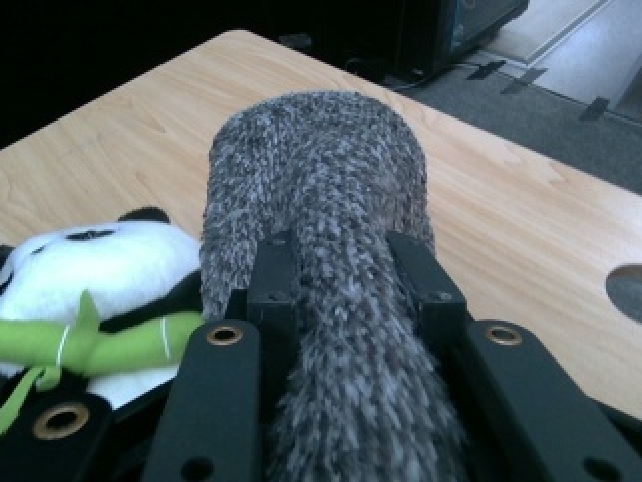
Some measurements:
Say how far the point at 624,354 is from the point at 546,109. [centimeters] 141.9 centimeters.
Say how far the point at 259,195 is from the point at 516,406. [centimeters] 9.1 centimeters.
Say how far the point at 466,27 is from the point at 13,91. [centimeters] 142.4 centimeters.
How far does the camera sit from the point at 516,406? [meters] 0.058 meters.
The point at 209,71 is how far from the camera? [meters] 0.518 meters.
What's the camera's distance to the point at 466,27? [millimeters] 1523 millimeters.
